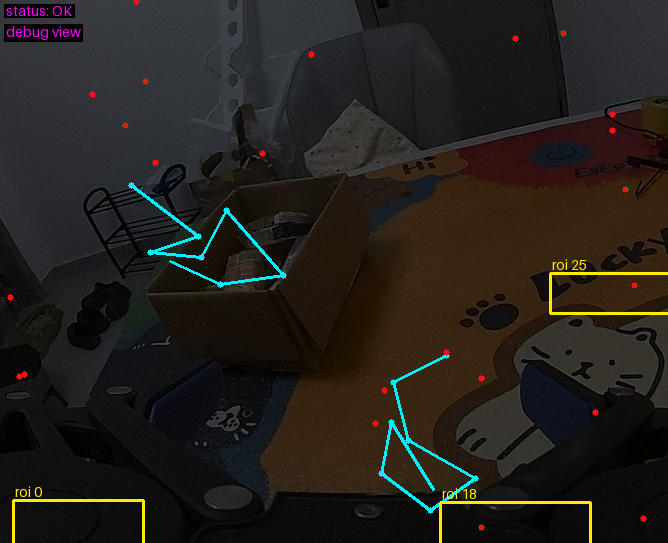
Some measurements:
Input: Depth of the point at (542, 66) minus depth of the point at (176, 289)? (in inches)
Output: approx. 58in
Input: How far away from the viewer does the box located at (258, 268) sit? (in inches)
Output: approx. 20in
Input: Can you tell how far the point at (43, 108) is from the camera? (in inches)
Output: approx. 85in
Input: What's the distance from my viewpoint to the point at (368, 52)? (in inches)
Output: approx. 49in
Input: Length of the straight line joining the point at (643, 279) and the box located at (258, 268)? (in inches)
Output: approx. 15in
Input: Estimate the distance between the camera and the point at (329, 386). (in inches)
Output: approx. 16in
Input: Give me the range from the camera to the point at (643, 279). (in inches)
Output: approx. 15in
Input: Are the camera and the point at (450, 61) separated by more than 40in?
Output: yes
